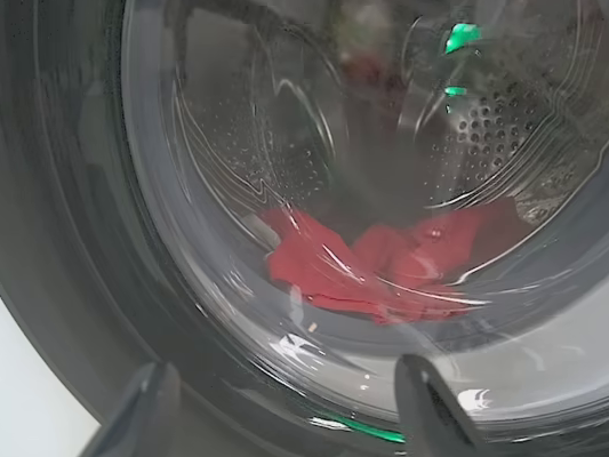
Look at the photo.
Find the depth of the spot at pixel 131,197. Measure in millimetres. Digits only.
292
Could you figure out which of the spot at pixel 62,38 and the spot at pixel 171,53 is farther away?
spot at pixel 171,53
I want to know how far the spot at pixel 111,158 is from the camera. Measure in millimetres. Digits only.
280
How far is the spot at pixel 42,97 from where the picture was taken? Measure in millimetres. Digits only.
252
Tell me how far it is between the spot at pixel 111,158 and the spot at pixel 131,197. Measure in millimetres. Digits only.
23
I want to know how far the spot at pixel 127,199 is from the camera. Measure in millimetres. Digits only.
290
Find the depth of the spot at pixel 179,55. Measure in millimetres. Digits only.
286
